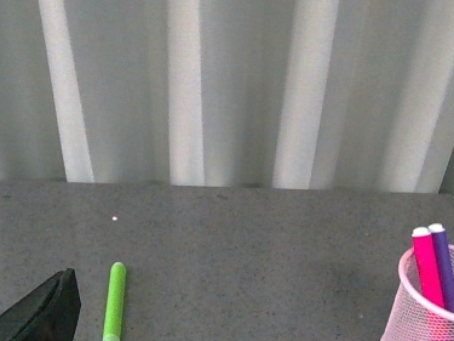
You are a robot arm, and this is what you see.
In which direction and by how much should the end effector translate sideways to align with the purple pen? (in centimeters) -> right by 16.4 cm
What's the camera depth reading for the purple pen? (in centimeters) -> 38.8 cm
